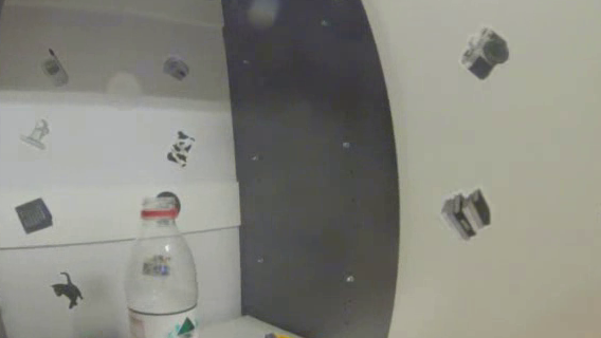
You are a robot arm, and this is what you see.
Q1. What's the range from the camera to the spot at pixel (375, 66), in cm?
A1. That's 34.0 centimetres.

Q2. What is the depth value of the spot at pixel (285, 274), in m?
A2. It's 0.446 metres away.

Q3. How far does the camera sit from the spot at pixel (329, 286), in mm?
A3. 390 millimetres from the camera.

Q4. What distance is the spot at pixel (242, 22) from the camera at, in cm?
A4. Looks like 49.8 centimetres.

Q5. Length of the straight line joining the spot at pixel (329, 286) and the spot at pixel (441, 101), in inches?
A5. Estimated: 10.4 inches.

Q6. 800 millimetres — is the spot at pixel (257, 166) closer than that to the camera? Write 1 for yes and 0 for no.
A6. 1

